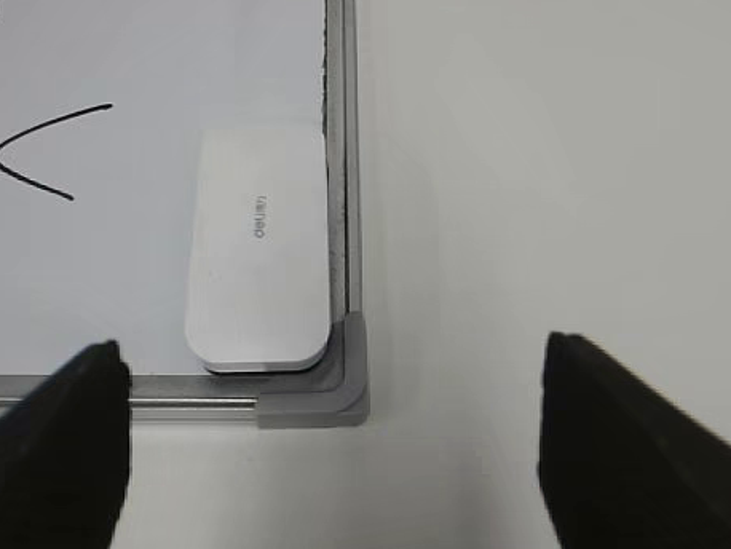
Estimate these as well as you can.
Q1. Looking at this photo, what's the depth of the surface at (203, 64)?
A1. about 44.5 cm

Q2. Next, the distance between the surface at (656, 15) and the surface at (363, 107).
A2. about 20.1 cm

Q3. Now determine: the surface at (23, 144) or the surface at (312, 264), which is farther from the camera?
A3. the surface at (23, 144)

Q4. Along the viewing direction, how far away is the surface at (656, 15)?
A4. about 48.8 cm

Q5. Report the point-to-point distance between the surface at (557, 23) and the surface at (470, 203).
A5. about 15.4 cm

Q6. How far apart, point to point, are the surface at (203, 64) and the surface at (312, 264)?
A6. about 16.7 cm

